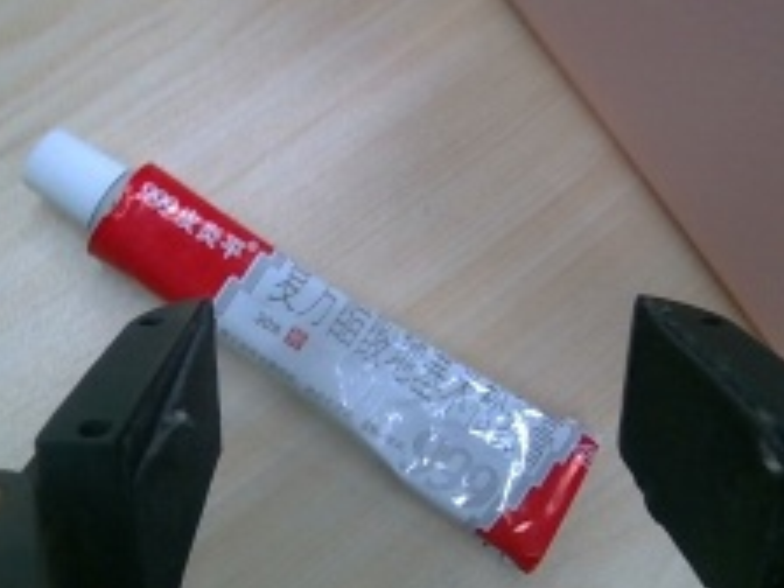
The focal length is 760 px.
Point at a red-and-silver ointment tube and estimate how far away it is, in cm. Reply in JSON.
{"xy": [491, 456], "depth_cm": 15.5}
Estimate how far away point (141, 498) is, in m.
0.070
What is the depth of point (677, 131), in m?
0.159
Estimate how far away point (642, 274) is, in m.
0.179
